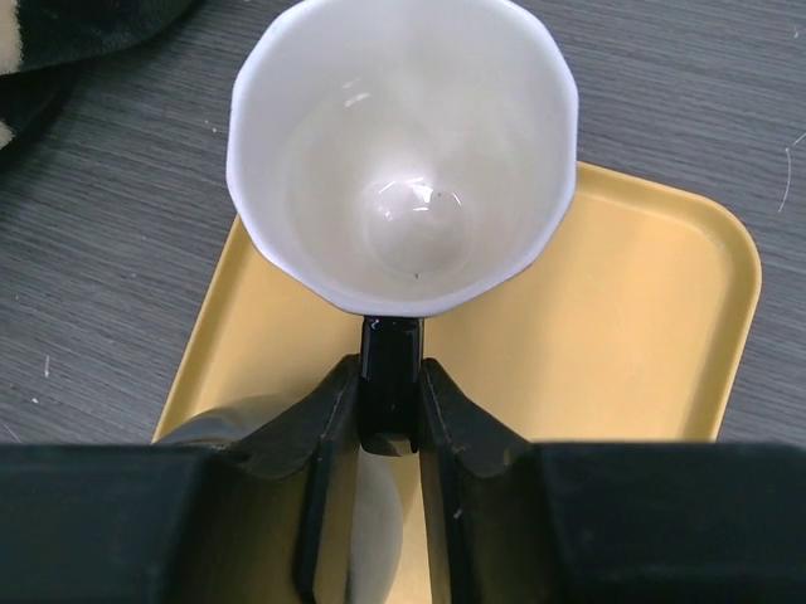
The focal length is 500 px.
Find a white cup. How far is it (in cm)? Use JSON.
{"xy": [401, 154], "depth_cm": 14.7}
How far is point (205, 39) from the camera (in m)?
0.25
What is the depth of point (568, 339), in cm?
21.3
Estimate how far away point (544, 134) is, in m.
0.12
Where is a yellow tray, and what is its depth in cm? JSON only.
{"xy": [613, 340], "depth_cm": 21.0}
